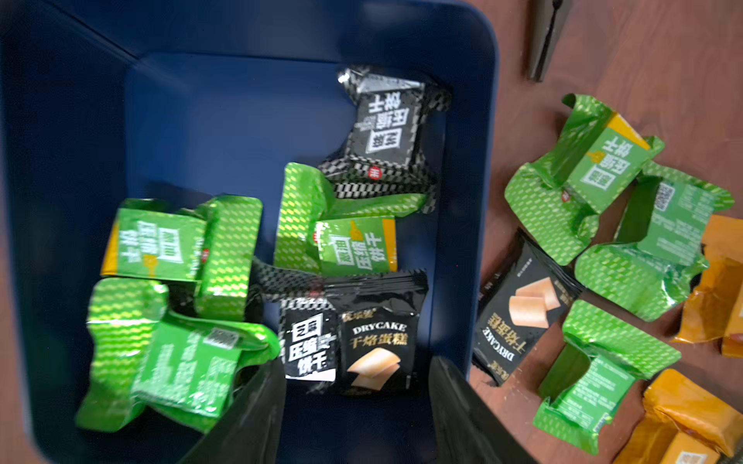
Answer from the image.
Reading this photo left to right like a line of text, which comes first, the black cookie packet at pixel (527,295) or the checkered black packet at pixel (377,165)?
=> the checkered black packet
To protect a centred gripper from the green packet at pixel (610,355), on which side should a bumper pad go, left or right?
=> right
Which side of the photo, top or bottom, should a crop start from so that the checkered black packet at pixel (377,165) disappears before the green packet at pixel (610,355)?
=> top
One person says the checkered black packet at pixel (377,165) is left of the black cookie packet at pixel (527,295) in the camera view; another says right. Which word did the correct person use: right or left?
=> left
